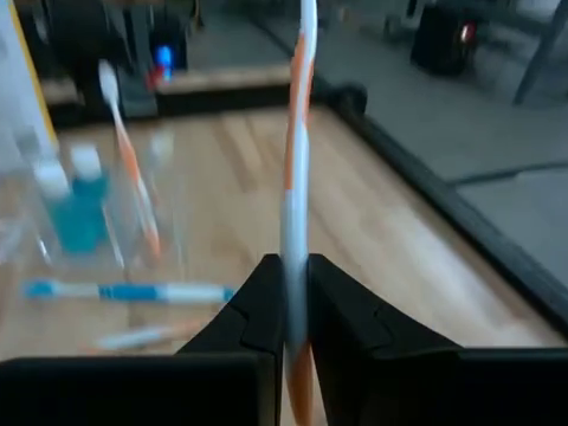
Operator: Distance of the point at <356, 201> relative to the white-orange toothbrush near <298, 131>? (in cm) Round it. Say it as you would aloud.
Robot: Thirty-six centimetres.
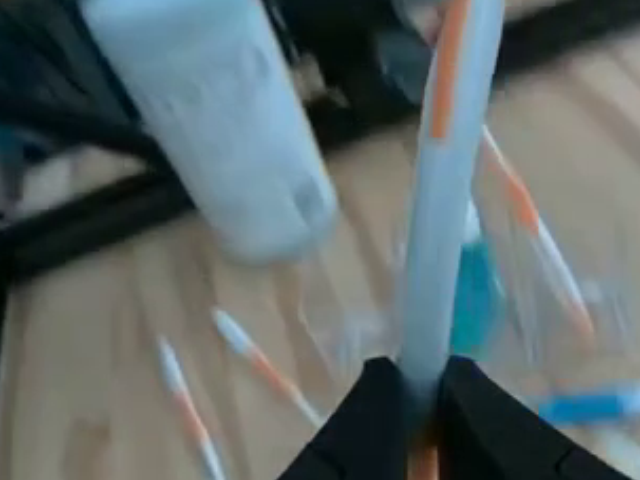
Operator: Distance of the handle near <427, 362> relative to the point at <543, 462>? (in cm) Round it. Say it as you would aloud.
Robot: Three centimetres.
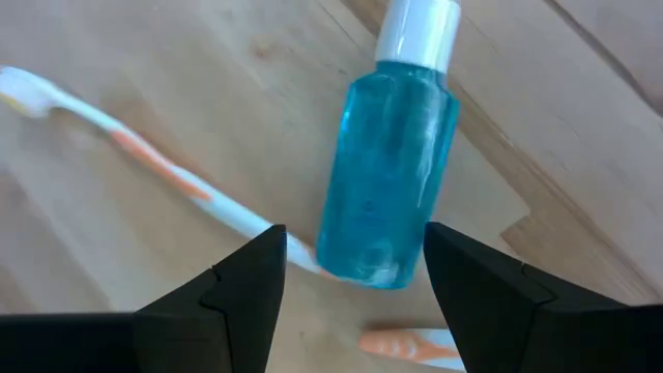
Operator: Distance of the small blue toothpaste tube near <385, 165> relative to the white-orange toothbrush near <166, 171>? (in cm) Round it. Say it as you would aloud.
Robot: Ten centimetres.
